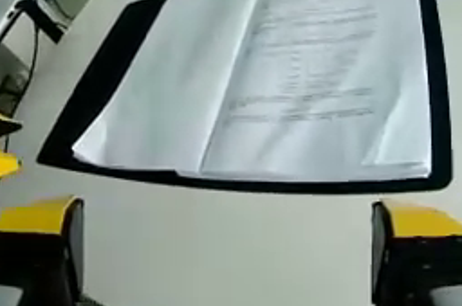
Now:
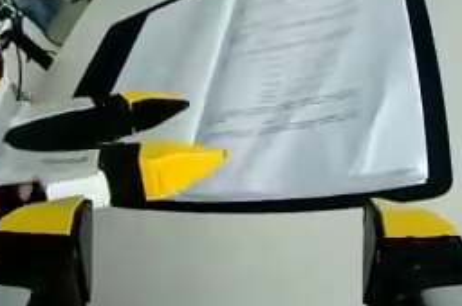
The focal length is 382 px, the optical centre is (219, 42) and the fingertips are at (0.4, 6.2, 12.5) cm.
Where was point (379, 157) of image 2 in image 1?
[390, 150]
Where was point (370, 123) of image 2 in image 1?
[384, 119]
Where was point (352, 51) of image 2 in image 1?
[371, 53]
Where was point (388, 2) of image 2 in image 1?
[406, 11]
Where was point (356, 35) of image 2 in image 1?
[375, 38]
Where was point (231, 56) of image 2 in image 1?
[254, 47]
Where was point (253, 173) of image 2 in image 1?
[272, 156]
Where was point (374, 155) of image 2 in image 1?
[386, 149]
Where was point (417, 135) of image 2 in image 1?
[424, 134]
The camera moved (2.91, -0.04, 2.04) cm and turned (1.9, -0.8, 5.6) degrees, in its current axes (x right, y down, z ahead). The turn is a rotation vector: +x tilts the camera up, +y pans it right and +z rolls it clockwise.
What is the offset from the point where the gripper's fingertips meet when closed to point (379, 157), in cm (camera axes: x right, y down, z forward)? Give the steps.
Same point in image 1: (390, 150)
Lens distortion: too large to triangulate
Depth ≈ 20.7 cm
Right of the camera ≈ 9.6 cm
Down from the camera ≈ 6.9 cm
From the fingertips = (right, down, depth) - fingertips = (9.6, 6.9, 20.7) - (0.4, 6.2, 12.5) = (9.2, 0.7, 8.2) cm
Would the fingertips close on that exact spot? no
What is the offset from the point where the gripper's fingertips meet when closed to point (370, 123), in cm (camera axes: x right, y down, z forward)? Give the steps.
Same point in image 1: (384, 119)
Lens distortion: too large to triangulate
Depth ≈ 22.6 cm
Right of the camera ≈ 9.6 cm
Down from the camera ≈ 5.2 cm
From the fingertips = (right, down, depth) - fingertips = (9.6, 5.2, 22.6) - (0.4, 6.2, 12.5) = (9.2, -1.0, 10.1) cm
Would the fingertips close on that exact spot? no
